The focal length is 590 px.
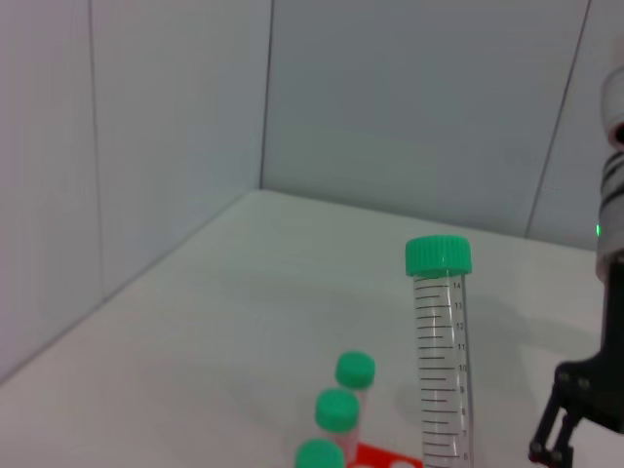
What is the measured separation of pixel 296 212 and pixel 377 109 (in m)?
0.17

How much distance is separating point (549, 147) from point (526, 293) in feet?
0.67

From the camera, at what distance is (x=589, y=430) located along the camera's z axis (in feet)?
1.51

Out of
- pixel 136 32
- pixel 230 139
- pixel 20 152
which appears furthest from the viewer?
pixel 230 139

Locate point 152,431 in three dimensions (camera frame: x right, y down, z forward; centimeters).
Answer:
(-10.4, 13.3, 40.8)

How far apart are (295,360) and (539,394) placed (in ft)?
0.67

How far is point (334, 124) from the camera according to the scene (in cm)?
80.0

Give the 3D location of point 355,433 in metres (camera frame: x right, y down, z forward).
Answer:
(0.027, 0.107, 0.324)

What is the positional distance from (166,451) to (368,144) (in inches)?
20.36

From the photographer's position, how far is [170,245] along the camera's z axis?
64.1 cm

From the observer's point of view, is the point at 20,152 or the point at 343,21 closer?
the point at 20,152

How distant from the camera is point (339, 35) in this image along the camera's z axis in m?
0.76

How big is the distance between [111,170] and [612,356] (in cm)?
39.2

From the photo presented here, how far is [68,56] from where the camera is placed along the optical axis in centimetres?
41.6

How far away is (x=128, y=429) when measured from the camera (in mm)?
407

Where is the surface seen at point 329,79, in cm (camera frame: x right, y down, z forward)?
(3.1, -20.6, 77.9)

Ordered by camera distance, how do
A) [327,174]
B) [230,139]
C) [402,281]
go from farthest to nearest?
1. [327,174]
2. [230,139]
3. [402,281]

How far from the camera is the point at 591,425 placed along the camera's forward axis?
0.47 meters

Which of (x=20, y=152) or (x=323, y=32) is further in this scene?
(x=323, y=32)

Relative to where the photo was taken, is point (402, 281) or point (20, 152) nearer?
point (20, 152)

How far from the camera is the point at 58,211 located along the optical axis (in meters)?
0.45

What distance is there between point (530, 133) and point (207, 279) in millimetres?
441

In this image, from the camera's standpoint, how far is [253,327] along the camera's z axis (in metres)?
0.54
